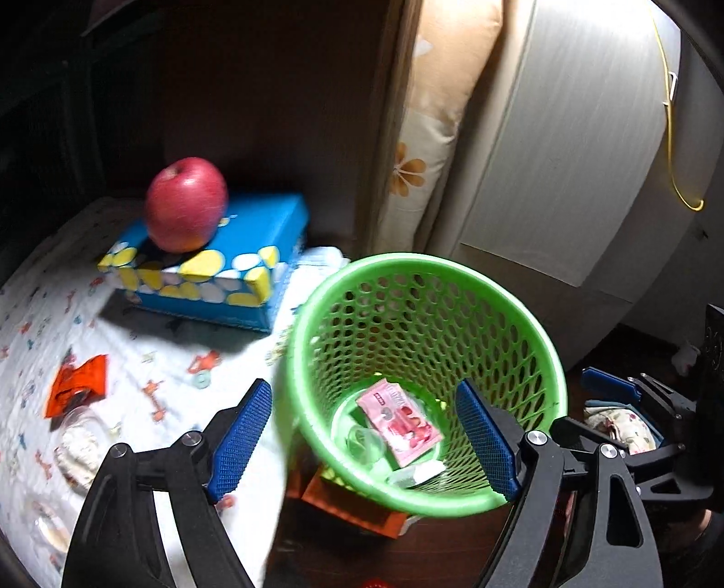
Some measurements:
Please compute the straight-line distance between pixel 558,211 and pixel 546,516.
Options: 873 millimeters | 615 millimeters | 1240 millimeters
615 millimeters
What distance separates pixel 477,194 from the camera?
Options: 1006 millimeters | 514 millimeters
514 millimeters
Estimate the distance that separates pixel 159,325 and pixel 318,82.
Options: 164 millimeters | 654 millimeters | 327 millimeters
327 millimeters
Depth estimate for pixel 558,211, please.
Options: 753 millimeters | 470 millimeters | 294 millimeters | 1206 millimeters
470 millimeters
